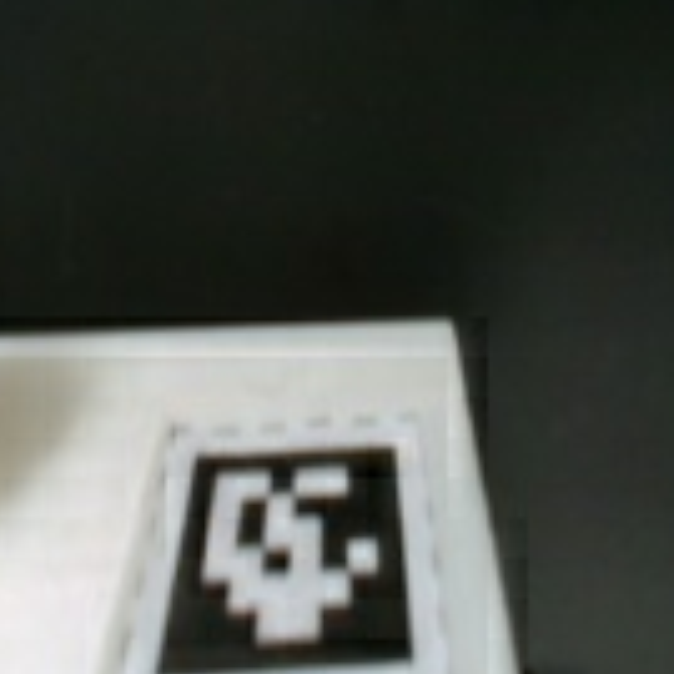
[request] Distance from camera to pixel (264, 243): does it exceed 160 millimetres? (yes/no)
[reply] no
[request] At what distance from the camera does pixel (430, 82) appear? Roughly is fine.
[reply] The distance between the lens and pixel (430, 82) is 104 millimetres.
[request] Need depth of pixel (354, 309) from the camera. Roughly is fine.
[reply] Relative to the camera, pixel (354, 309) sits at a depth of 110 millimetres.
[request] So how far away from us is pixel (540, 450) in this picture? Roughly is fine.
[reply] The range from the camera to pixel (540, 450) is 112 millimetres.
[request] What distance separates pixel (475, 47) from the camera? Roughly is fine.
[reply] From the lens, pixel (475, 47) is about 102 millimetres away.
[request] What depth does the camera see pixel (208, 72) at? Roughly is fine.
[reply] The camera is separated from pixel (208, 72) by 104 millimetres.
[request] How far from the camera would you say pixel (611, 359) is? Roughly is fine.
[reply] Pixel (611, 359) appears at a camera distance of 109 millimetres.
